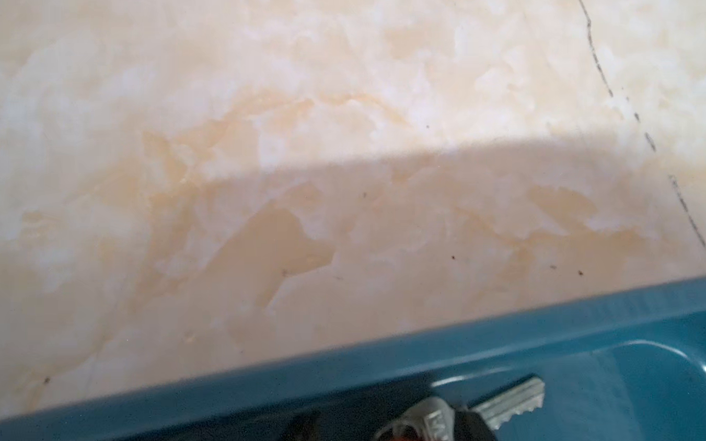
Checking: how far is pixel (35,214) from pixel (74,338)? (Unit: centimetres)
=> 4.3 cm
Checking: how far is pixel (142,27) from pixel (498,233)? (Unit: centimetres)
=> 16.0 cm
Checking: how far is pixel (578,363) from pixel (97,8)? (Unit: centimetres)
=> 22.2 cm
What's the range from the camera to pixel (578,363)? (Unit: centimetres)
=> 11.6 cm
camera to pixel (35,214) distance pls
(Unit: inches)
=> 5.1 in
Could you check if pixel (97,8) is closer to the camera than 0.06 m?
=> nope
